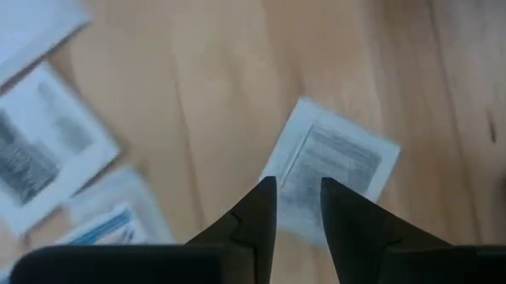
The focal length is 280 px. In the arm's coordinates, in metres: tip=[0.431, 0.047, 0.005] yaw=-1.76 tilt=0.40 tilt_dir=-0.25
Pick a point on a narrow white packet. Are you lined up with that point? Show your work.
Narrow white packet: pixel (60, 148)
Going straight down, the gripper lands at: (296, 183)
Offset right in the picture ≈ -0.103 m
Offset up in the picture ≈ 0.015 m
Picture right, in the arm's axes = (cos(yaw), sin(yaw)) = (cos(-1.76), sin(-1.76)) = (-0.188, -0.982)
Picture up, in the arm's axes = (-sin(yaw), cos(yaw)) = (0.982, -0.188)
Move = offset right × picture right + offset up × picture up = -0.103 × (-0.188, -0.982) + 0.015 × (0.982, -0.188) = (0.034, 0.098) m
Target = tip + move = (0.431, 0.047) + (0.034, 0.098) = (0.465, 0.145) m
Length of the move = √(0.034² + 0.098²) = 0.104 m
Lined up (within 0.02 m)? 0.104 ≥ 0.02, so no
